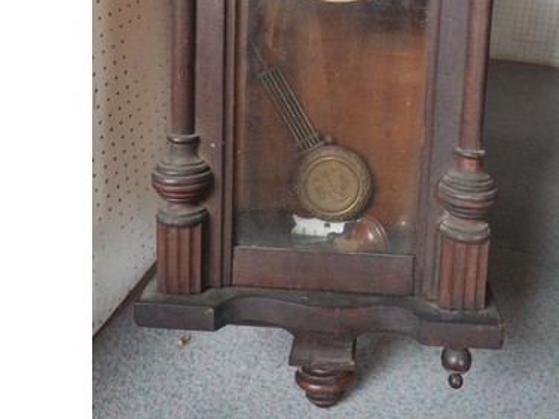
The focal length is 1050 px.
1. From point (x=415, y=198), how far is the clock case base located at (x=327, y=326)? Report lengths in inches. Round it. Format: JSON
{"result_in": 6}
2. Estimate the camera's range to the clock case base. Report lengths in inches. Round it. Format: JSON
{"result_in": 40}
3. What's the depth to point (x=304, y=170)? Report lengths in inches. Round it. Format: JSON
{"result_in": 40}
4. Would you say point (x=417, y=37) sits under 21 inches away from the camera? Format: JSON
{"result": false}
